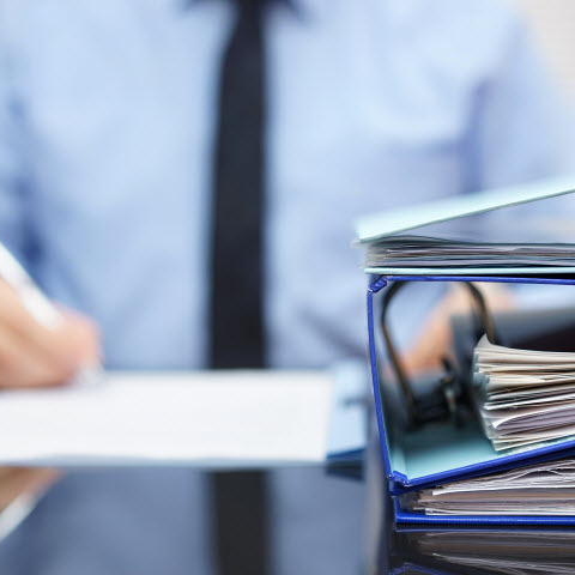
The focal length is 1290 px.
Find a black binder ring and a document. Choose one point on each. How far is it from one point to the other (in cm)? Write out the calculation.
Black binder ring: pixel (448, 381), depth: about 63.2 cm
Document: pixel (139, 422), depth: about 74.2 cm
Offset across the image: about 16.1 cm
Depth offset = 74.2 - 63.2 = 11.0 cm
Distance = sqrt(offset across the image^2 + depth offset^2) = sqrt(16.1^2 + 11.0^2) = 19.5 cm
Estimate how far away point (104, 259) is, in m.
1.105
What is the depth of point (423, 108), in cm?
111.0
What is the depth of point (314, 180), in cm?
108.1
